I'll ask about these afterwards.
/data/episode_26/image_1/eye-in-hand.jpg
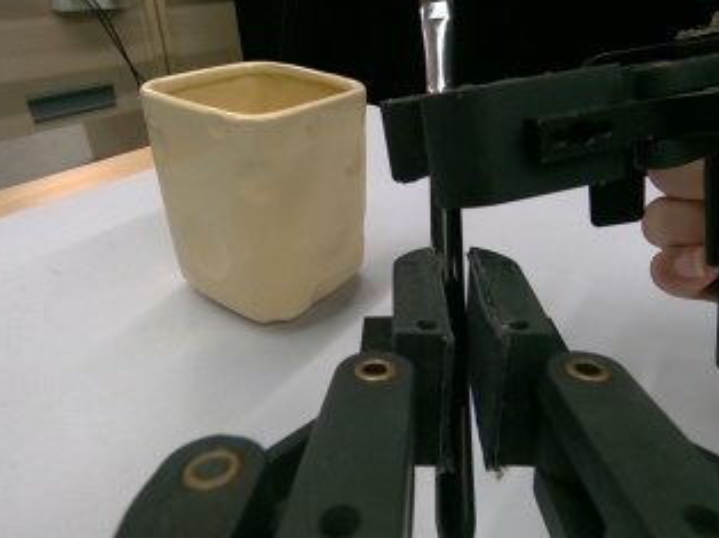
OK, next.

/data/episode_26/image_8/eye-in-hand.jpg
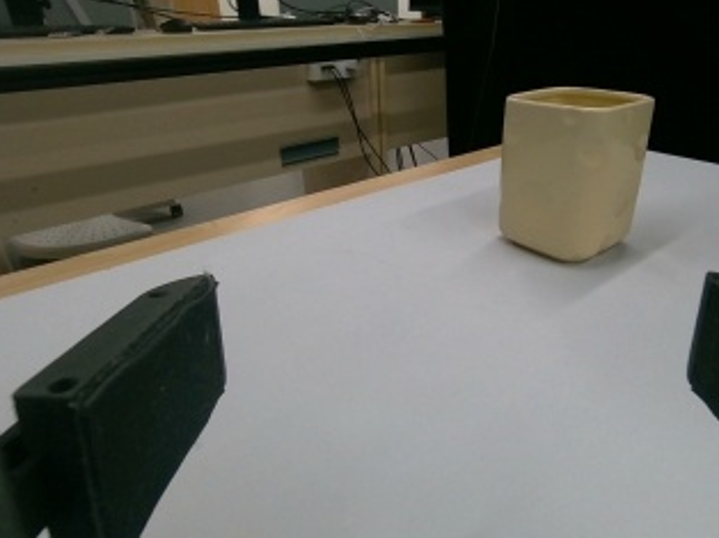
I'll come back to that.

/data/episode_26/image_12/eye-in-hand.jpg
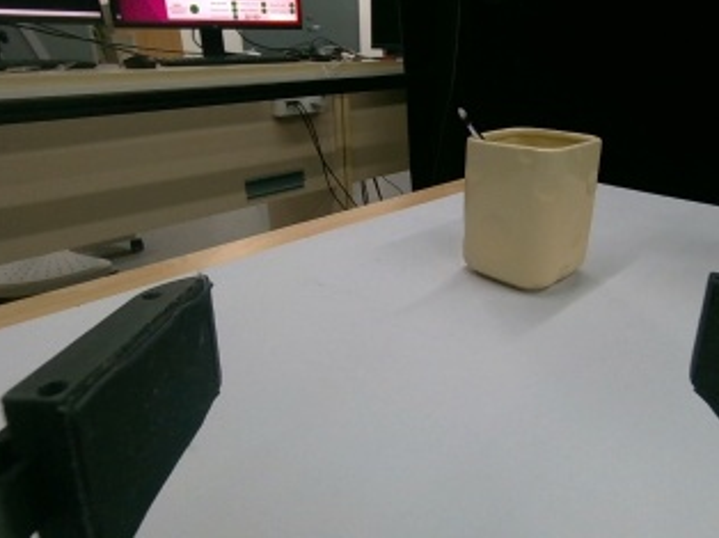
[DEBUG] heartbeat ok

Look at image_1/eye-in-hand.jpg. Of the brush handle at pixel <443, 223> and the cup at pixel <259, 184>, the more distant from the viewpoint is the cup.
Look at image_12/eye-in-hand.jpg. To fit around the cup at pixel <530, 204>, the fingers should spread 9.5 cm.
